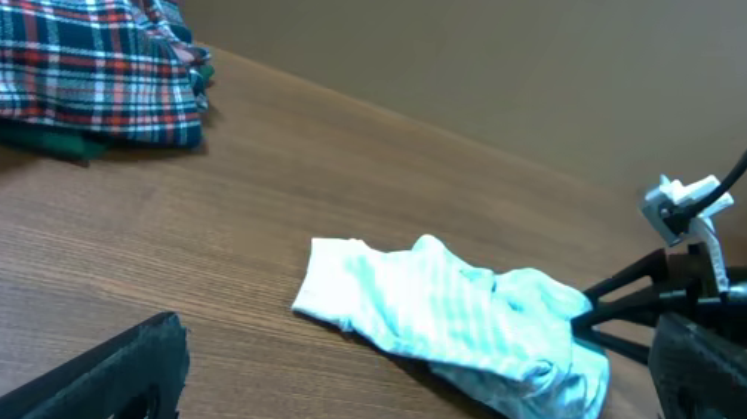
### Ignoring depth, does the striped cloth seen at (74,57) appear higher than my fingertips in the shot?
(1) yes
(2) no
1

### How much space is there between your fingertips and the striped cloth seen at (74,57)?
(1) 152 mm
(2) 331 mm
2

